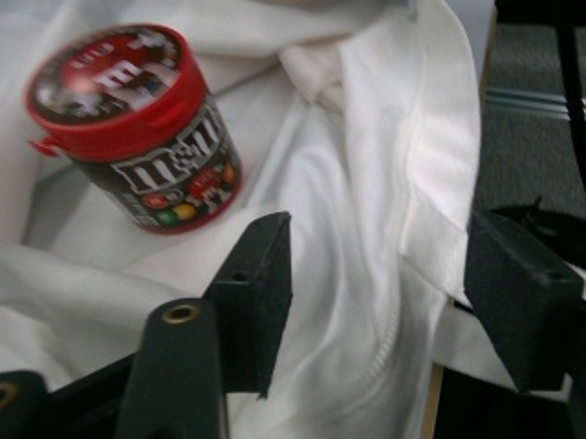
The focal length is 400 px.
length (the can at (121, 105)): 0.09 m
